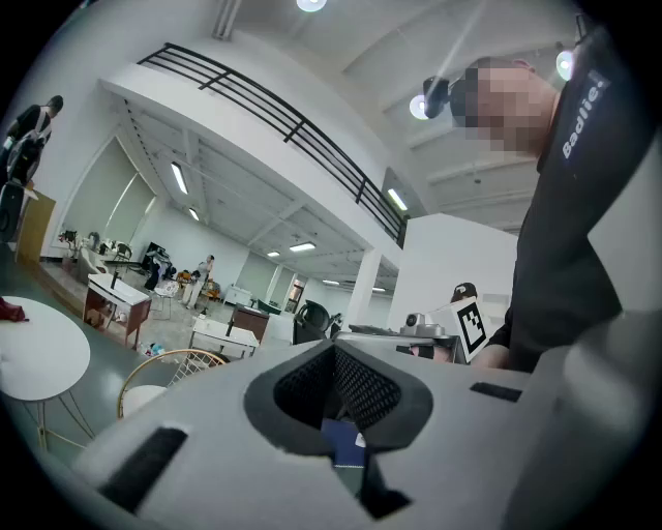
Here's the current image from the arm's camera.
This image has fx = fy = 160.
viewer distance to the point at (x=434, y=262) (metres): 2.70
viewer distance to the point at (x=293, y=212) (metres): 2.79
viewer distance to the point at (x=389, y=163) (metres): 3.36
